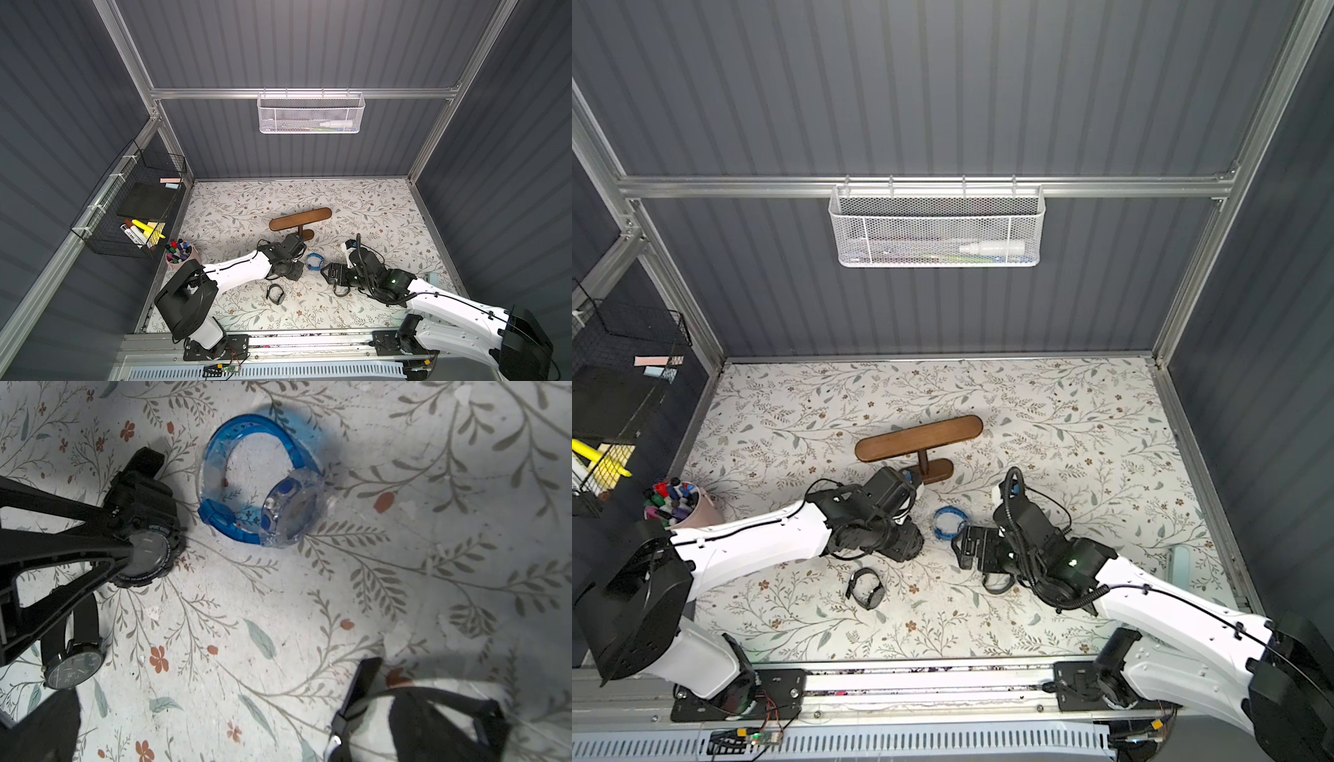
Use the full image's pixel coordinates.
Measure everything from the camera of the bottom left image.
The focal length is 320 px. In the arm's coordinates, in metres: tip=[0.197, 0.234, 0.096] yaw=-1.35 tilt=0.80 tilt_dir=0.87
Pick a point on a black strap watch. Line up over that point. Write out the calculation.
Black strap watch: pixel (357, 741)
Spot straight below the gripper: (330, 650)
Offset right in the image ~ 0.012 m
Offset up in the image ~ -0.039 m
Image right, in the arm's axes = (cos(yaw), sin(yaw)) = (cos(-1.35), sin(-1.35)) = (0.219, -0.976)
Image up, in the arm's axes = (-sin(yaw), cos(yaw)) = (0.976, 0.219)
Move = offset right * image right + offset up * image up = 0.012 * (0.219, -0.976) + (-0.039) * (0.976, 0.219) = (-0.035, -0.020) m
Target = tip + move = (0.197, 0.234) + (-0.035, -0.020) = (0.162, 0.214) m
Distance to move = sqrt((-0.035)**2 + (-0.020)**2) = 0.040 m
Lined up before the move (within 0.02 m)? 0.040 >= 0.02, so no
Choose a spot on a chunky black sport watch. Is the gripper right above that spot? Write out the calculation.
Chunky black sport watch: pixel (146, 539)
Spot straight below the gripper: (330, 650)
Offset right in the image ~ -0.101 m
Offset up in the image ~ 0.056 m
Image right, in the arm's axes = (cos(yaw), sin(yaw)) = (cos(-1.35), sin(-1.35)) = (0.219, -0.976)
Image up, in the arm's axes = (-sin(yaw), cos(yaw)) = (0.976, 0.219)
Move = offset right * image right + offset up * image up = -0.101 * (0.219, -0.976) + 0.056 * (0.976, 0.219) = (0.033, 0.111) m
Target = tip + move = (0.197, 0.234) + (0.033, 0.111) = (0.230, 0.345) m
Distance to move = sqrt(0.033**2 + 0.111**2) = 0.116 m
Lined up (within 0.02 m)? 0.116 >= 0.02, so no
